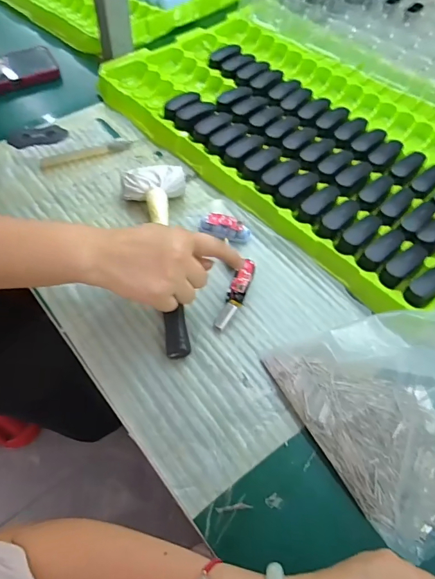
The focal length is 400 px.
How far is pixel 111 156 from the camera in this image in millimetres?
561

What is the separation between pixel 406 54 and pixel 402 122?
0.111m

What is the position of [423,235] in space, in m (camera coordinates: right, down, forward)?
(0.235, -0.061, 0.473)

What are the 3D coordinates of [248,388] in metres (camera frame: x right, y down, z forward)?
(0.030, 0.097, 0.384)

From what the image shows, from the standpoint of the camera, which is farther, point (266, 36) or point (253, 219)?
point (266, 36)

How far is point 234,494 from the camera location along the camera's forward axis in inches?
13.04

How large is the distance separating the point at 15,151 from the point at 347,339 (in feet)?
1.618

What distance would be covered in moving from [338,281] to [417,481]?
8.40 inches

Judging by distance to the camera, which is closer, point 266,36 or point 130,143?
point 130,143

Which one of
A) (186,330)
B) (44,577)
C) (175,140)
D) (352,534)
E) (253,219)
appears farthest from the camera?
(175,140)

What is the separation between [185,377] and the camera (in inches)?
15.19

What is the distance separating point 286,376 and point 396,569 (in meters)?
0.173

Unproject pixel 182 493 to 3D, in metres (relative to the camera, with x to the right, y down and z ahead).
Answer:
(-0.030, 0.175, 0.329)

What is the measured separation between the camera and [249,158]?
0.515m

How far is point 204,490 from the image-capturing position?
0.332 meters

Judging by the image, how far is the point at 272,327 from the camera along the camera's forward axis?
0.430 m

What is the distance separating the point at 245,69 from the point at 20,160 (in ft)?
1.210

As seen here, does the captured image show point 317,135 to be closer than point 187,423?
No

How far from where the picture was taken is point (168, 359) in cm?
39.4

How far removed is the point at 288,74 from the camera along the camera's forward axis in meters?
0.691

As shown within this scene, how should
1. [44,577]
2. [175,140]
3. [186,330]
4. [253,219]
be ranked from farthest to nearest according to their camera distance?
[175,140]
[253,219]
[186,330]
[44,577]

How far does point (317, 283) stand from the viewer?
46.2cm

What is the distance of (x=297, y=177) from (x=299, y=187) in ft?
0.062
